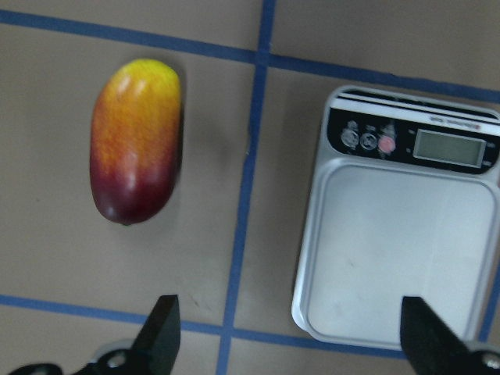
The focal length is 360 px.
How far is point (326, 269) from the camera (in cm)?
29.0
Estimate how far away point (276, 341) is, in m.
0.336
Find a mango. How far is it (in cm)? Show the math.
Location: (136, 140)
Opposite edges: (90, 139), (179, 143)
Size in pixels = sqrt((179 - 90)^2 + (143 - 139)^2) = 89 px
Real size: about 6.3 cm
Depth = focal length * real size / size in pixels = 360 * 6.3 / 89 = 25.5 cm
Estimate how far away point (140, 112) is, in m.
0.252
